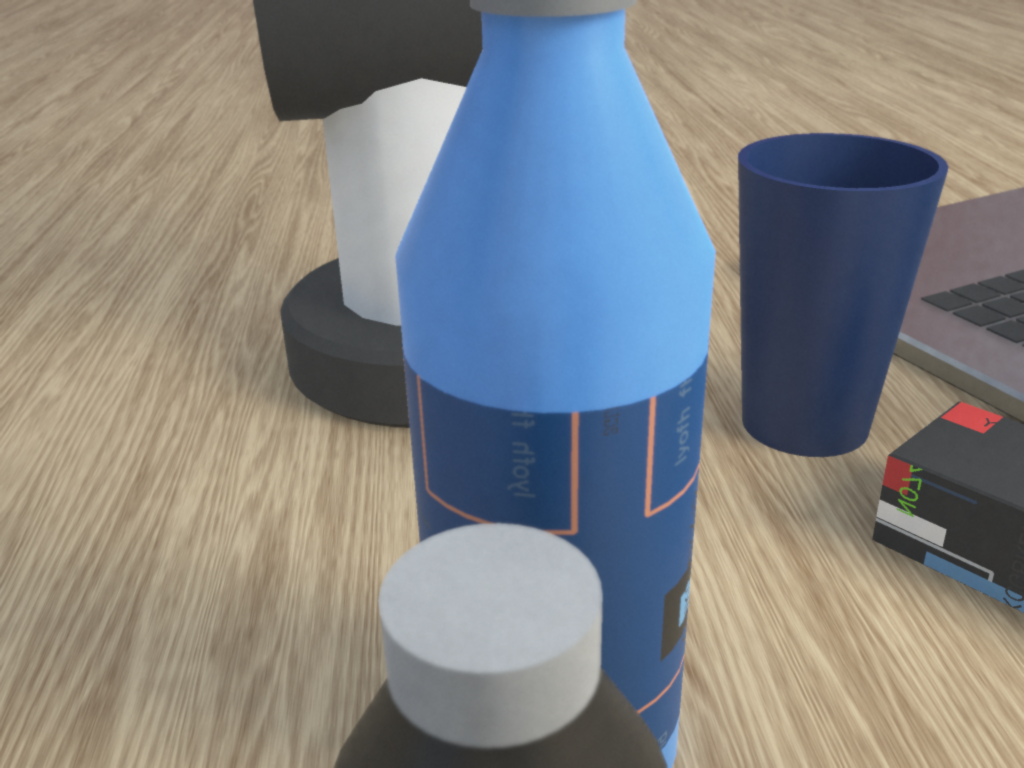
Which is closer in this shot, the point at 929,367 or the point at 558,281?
the point at 558,281

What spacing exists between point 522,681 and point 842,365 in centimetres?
26.7

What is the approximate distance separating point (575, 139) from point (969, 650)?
0.684 feet

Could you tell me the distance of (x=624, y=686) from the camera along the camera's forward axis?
222 mm

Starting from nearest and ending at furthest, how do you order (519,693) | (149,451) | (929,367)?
1. (519,693)
2. (149,451)
3. (929,367)

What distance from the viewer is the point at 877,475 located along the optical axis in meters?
0.371

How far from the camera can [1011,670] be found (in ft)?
0.933

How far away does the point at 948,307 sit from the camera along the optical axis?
1.533 feet

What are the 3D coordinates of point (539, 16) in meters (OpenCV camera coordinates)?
(0.005, -0.062, 0.168)

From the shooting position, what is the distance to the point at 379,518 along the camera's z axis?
35.5 centimetres

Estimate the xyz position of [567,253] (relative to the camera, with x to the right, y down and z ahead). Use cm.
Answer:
(1.0, -2.3, 17.4)

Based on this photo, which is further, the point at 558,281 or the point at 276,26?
the point at 276,26

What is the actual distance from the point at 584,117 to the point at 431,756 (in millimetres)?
107

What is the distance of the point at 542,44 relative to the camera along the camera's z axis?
6.75 inches

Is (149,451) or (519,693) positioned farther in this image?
(149,451)

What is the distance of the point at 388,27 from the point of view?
1.134 ft

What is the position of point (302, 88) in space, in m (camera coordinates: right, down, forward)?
(-0.076, -0.107, 0.361)

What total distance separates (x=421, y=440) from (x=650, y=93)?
2.550ft

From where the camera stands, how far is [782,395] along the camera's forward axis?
14.69 inches

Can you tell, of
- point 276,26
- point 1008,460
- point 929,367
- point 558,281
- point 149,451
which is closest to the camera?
point 558,281

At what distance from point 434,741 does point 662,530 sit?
3.46 inches

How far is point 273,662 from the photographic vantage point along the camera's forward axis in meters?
0.294

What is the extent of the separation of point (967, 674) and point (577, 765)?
195 mm
